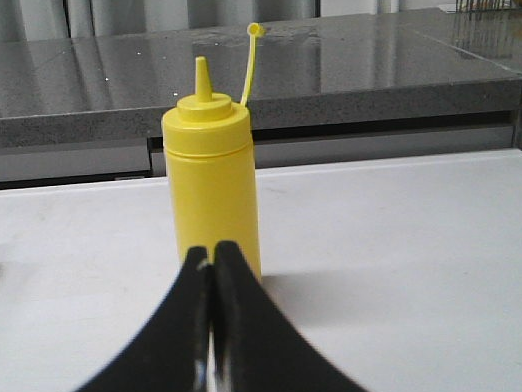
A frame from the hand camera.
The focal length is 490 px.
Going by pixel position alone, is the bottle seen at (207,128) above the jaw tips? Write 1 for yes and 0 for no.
1
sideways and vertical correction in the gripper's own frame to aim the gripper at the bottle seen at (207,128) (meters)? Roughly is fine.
Left: 0.01 meters / down: 0.03 meters
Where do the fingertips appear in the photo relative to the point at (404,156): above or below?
Below
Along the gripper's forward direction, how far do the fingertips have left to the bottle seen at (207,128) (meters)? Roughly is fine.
Roughly 0.20 meters
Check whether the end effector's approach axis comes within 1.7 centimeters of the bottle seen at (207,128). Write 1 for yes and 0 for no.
0
